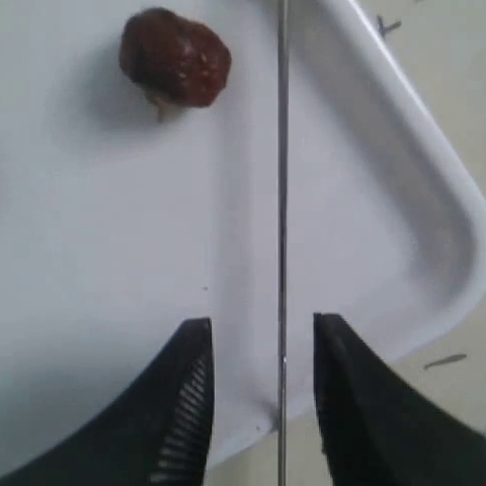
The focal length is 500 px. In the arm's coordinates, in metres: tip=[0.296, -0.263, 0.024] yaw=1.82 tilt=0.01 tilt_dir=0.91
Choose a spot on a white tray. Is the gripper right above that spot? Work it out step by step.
White tray: pixel (84, 253)
Spot straight below the gripper: (259, 283)
Error right in the image: about -0.052 m
Error up in the image: about 0.009 m
Image right, in the arm's axes = (cos(yaw), sin(yaw)) = (cos(1.82), sin(1.82)) = (-0.247, 0.969)
Image up, in the arm's axes = (-sin(yaw), cos(yaw)) = (-0.969, -0.247)
Move = error right * image right + error up * image up = -0.052 * (-0.247, 0.969) + 0.009 * (-0.969, -0.247) = (0.004, -0.053) m
Target = tip + move = (0.296, -0.263) + (0.004, -0.053) = (0.300, -0.316) m
Distance to move = sqrt(0.004^2 + (-0.053)^2) = 0.053 m
Lined up (within 0.02 m)? 0.053 >= 0.02, so no
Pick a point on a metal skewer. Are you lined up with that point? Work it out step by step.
Metal skewer: pixel (281, 201)
Spot straight below the gripper: (259, 283)
Error right in the image: about 0.007 m
Error up in the image: about 0.026 m
Image right, in the arm's axes = (cos(yaw), sin(yaw)) = (cos(1.82), sin(1.82)) = (-0.247, 0.969)
Image up, in the arm's axes = (-sin(yaw), cos(yaw)) = (-0.969, -0.247)
Move = error right * image right + error up * image up = 0.007 * (-0.247, 0.969) + 0.026 * (-0.969, -0.247) = (-0.027, 0.000) m
Target = tip + move = (0.296, -0.263) + (-0.027, 0.000) = (0.269, -0.263) m
Distance to move = sqrt((-0.027)^2 + 0.000^2) = 0.027 m
Lined up (within 0.02 m)? 0.027 >= 0.02, so no
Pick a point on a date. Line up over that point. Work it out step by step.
Date: pixel (175, 56)
Spot straight below the gripper: (259, 283)
Error right in the image: about -0.020 m
Error up in the image: about 0.067 m
Image right, in the arm's axes = (cos(yaw), sin(yaw)) = (cos(1.82), sin(1.82)) = (-0.247, 0.969)
Image up, in the arm's axes = (-sin(yaw), cos(yaw)) = (-0.969, -0.247)
Move = error right * image right + error up * image up = -0.020 * (-0.247, 0.969) + 0.067 * (-0.969, -0.247) = (-0.060, -0.036) m
Target = tip + move = (0.296, -0.263) + (-0.060, -0.036) = (0.236, -0.299) m
Distance to move = sqrt((-0.060)^2 + (-0.036)^2) = 0.070 m
Lined up to begin with (within 0.02 m)? 0.070 >= 0.02, so no
